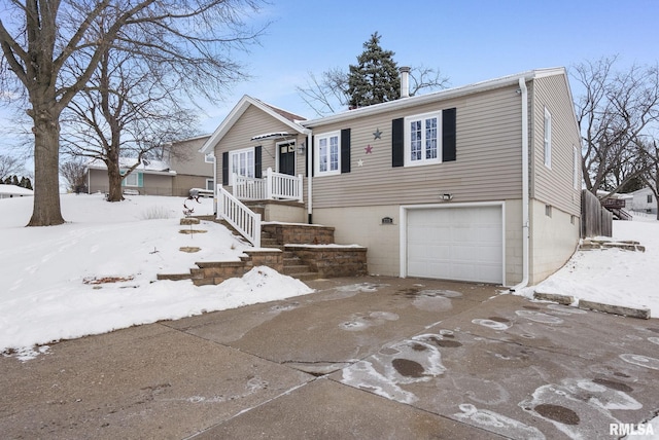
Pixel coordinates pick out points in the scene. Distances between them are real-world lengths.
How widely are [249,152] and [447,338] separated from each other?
34.9 feet

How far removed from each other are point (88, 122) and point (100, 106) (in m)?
1.17

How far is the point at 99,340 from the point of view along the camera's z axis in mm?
4215

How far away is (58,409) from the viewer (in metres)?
2.61

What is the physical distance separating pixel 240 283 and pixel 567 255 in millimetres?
10422

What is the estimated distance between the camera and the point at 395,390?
2.94 m

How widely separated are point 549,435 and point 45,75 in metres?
12.2

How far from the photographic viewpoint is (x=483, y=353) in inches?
152

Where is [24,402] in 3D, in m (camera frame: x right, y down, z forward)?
(-2.27, 1.36, 2.72)

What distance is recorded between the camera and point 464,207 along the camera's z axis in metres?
9.11

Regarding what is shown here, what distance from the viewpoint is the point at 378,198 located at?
34.3ft

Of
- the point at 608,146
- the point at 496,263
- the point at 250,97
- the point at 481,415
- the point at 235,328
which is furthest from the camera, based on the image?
the point at 608,146

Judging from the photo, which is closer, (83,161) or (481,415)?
(481,415)

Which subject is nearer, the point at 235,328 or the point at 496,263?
the point at 235,328

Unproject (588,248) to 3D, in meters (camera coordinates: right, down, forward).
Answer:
(8.97, 0.98, 12.66)

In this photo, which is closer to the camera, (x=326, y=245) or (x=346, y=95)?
(x=326, y=245)

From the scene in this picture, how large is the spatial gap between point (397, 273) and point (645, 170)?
24.3 meters

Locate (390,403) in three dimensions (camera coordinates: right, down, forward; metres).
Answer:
(0.46, 1.37, 2.72)

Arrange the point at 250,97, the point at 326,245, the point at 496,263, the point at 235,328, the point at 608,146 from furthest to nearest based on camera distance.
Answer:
1. the point at 608,146
2. the point at 250,97
3. the point at 326,245
4. the point at 496,263
5. the point at 235,328

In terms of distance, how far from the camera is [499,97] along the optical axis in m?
8.53

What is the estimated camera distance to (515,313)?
578cm

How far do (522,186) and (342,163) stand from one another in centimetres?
503

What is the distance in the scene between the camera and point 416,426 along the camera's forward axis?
2.41 metres
